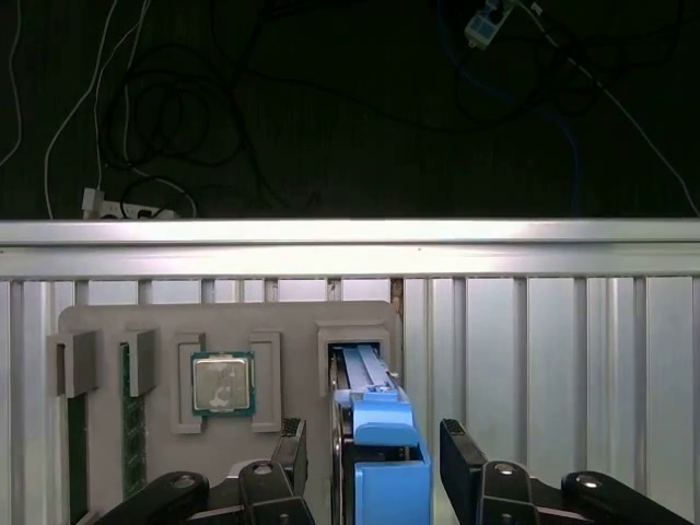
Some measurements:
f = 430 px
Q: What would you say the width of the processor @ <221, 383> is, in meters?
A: About 0.036m
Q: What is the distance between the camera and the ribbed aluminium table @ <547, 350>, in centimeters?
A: About 27.9cm
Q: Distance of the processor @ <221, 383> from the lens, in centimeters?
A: About 25.3cm
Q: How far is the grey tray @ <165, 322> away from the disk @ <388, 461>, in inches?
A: About 7.4in
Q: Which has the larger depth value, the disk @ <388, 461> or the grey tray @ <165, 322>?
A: The grey tray
